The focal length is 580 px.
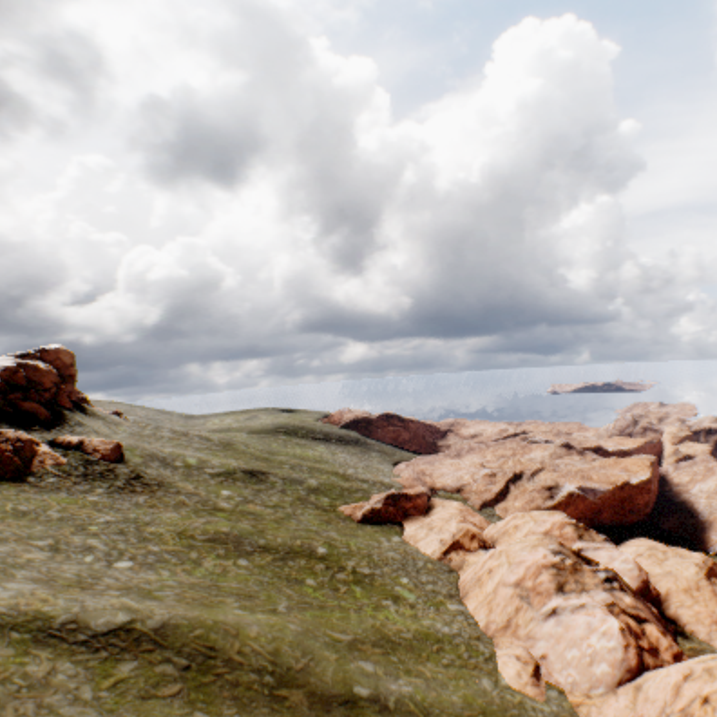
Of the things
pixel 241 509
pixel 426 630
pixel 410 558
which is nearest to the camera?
pixel 426 630

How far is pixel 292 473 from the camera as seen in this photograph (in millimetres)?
72343

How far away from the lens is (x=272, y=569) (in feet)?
137

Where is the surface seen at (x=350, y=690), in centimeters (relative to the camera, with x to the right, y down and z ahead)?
(-19, 1491, 2620)

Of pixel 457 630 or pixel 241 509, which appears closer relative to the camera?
pixel 457 630

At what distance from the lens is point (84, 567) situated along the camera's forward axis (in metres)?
34.0

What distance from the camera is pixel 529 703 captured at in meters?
29.5

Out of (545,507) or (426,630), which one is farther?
(545,507)

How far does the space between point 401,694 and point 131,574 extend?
17.1 metres

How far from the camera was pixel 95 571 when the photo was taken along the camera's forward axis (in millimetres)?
33727

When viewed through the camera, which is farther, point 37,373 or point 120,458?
point 37,373

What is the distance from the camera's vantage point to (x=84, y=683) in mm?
22327

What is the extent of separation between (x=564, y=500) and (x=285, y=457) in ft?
123

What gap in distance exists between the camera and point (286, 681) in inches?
1013

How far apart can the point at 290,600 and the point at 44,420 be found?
111 feet

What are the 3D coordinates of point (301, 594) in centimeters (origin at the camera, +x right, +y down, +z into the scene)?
(-343, 1547, 3851)

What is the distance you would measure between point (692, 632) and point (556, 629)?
18.8 m

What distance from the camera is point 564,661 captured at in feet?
109

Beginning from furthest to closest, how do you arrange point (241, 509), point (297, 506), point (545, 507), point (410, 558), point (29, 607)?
point (545, 507)
point (297, 506)
point (241, 509)
point (410, 558)
point (29, 607)

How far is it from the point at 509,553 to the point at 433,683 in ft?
50.4

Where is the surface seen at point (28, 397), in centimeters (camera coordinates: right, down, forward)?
(-3045, 380, 5870)

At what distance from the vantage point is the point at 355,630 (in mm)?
33542

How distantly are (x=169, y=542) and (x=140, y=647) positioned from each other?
1854 centimetres
